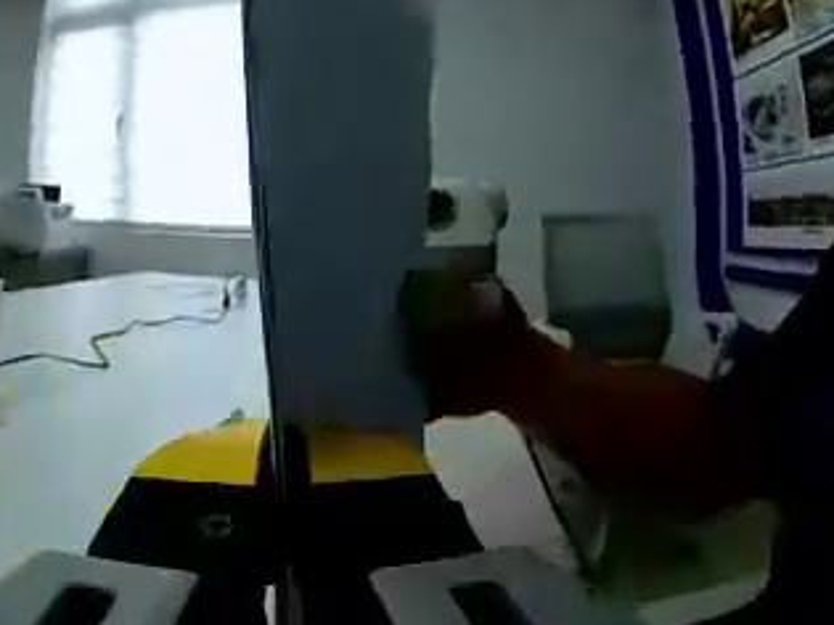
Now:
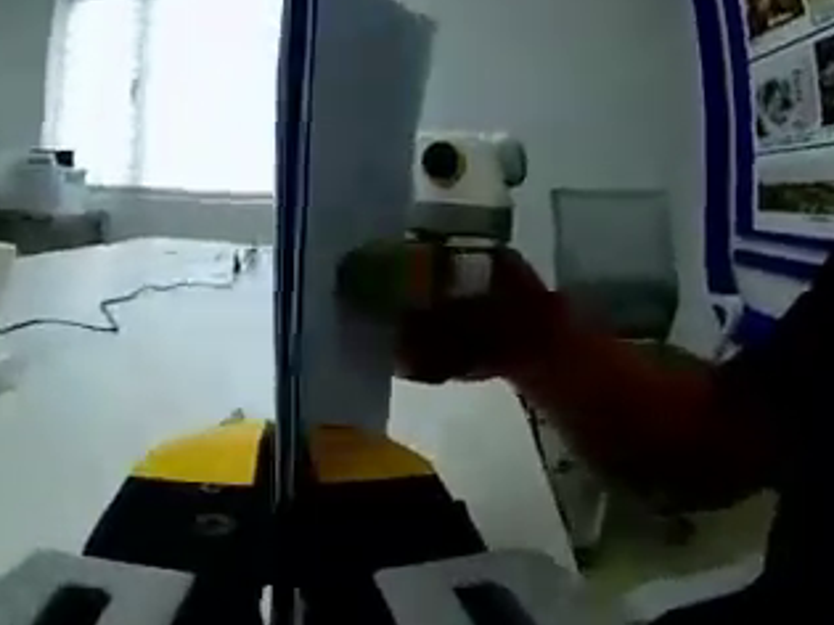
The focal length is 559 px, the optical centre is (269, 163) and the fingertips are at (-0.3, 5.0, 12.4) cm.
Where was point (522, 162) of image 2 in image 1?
[505, 207]
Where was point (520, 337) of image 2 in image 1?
[513, 358]
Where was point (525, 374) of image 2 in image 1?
[519, 394]
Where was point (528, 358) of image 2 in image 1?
[522, 386]
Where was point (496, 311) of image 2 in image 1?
[487, 331]
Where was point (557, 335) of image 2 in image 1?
[550, 356]
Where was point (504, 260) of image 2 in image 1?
[495, 289]
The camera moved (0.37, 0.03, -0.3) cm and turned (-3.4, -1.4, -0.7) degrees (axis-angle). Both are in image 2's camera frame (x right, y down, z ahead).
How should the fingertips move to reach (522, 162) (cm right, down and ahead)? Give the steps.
Match in image 1: (505, 207)
Lens distortion: too large to triangulate
Estimated depth ~ 32.9 cm
Right of the camera ~ 16.1 cm
Down from the camera ~ 0.0 cm
From the fingertips = (right, down, depth) - fingertips = (16.1, 0.0, 32.9) - (-0.3, 5.0, 12.4) = (16.4, -5.0, 20.5) cm
Would the fingertips close on that exact spot? no
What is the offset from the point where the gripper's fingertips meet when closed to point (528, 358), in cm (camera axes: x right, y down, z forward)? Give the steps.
Match in image 1: (522, 386)
Lens distortion: too large to triangulate
Estimated depth ~ 31.1 cm
Right of the camera ~ 16.4 cm
Down from the camera ~ 12.4 cm
From the fingertips = (right, down, depth) - fingertips = (16.4, 12.4, 31.1) - (-0.3, 5.0, 12.4) = (16.7, 7.4, 18.7) cm
Would the fingertips close on that exact spot? no
